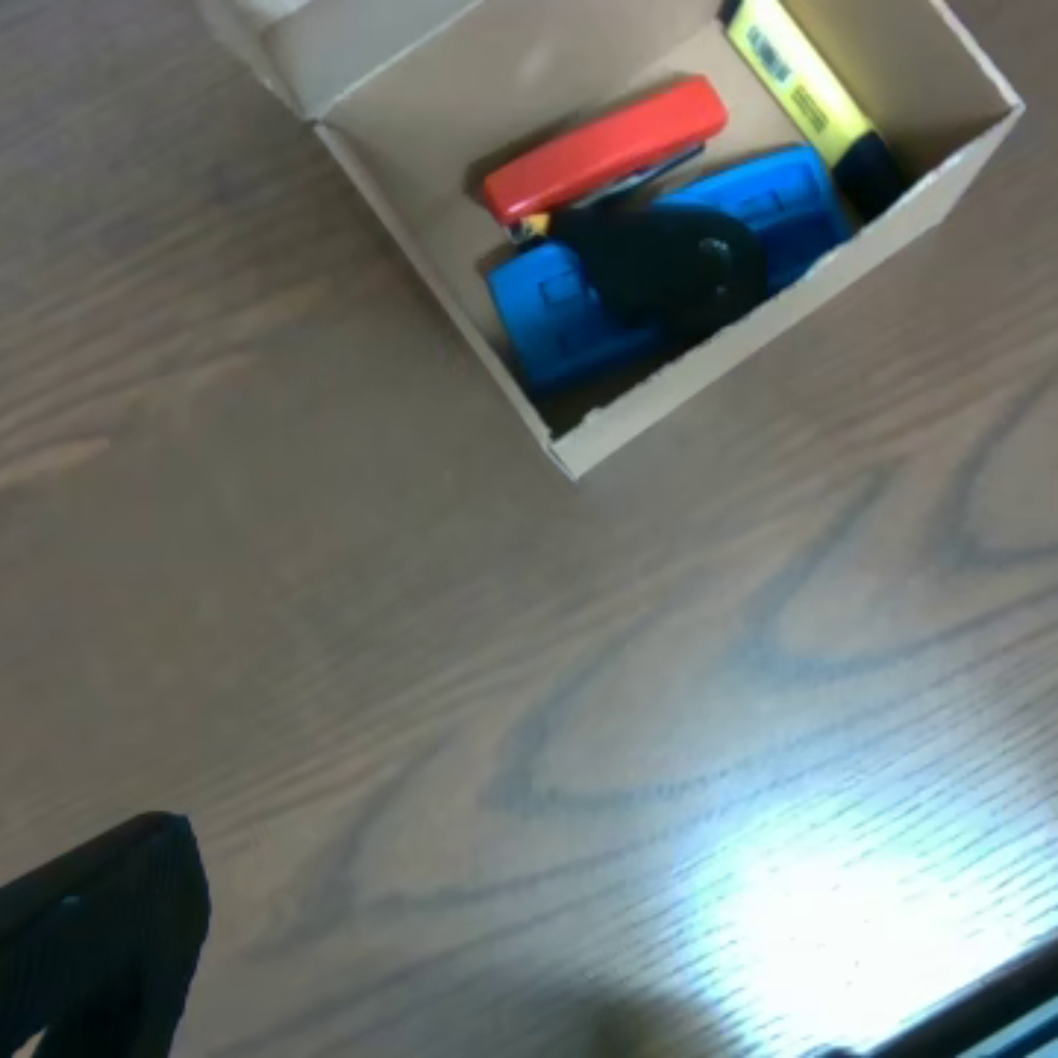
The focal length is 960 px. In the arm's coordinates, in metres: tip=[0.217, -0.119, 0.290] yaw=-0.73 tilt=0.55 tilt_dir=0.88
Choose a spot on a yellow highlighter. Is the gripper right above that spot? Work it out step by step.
Yellow highlighter: pixel (797, 98)
Spot straight below the gripper: (646, 679)
Gap right in the picture ≈ 0.060 m
Gap up in the picture ≈ 0.240 m
Picture right, in the arm's axes = (cos(yaw), sin(yaw)) = (cos(-0.73), sin(-0.73)) = (0.745, -0.667)
Picture up, in the arm's axes = (-sin(yaw), cos(yaw)) = (0.667, 0.745)
Move = gap right × picture right + gap up × picture up = 0.060 × (0.745, -0.667) + 0.240 × (0.667, 0.745) = (0.205, 0.139) m
Goal = tip + move = (0.217, -0.119) + (0.205, 0.139) = (0.422, 0.020) m
Length of the move = √(0.205² + 0.139²) = 0.248 m
Lined up (within 0.02 m)? 0.248 ≥ 0.02, so no
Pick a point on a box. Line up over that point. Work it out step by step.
Box: pixel (433, 83)
Spot straight below the gripper: (646, 679)
Gap right in the picture ≈ -0.079 m
Gap up in the picture ≈ 0.217 m
Picture right, in the arm's axes = (cos(yaw), sin(yaw)) = (cos(-0.73), sin(-0.73)) = (0.745, -0.667)
Picture up, in the arm's axes = (-sin(yaw), cos(yaw)) = (0.667, 0.745)
Move = gap right × picture right + gap up × picture up = -0.079 × (0.745, -0.667) + 0.217 × (0.667, 0.745) = (0.086, 0.214) m
Goal = tip + move = (0.217, -0.119) + (0.086, 0.214) = (0.303, 0.095) m
Length of the move = √(0.086² + 0.214²) = 0.231 m
Lined up before the move (within 0.02 m)? 0.231 ≥ 0.02, so no
